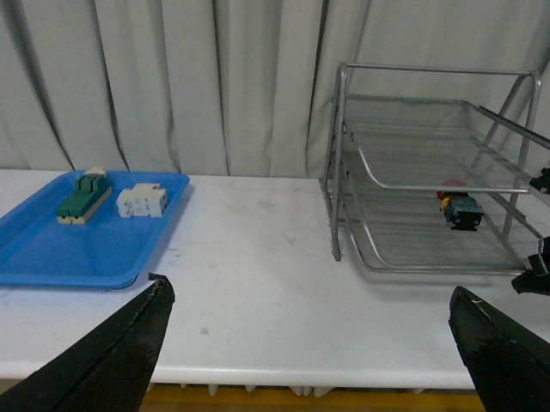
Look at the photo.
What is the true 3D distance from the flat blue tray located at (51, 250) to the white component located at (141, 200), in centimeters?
They're about 15.8 centimeters apart.

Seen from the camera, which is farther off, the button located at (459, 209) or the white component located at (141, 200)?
The white component is further away.

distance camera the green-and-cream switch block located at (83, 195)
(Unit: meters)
Approximately 0.640 meters.

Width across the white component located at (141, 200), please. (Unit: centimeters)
Around 8.7 centimeters, I'd say.

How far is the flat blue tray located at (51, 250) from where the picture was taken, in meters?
Estimated at 0.536 meters.

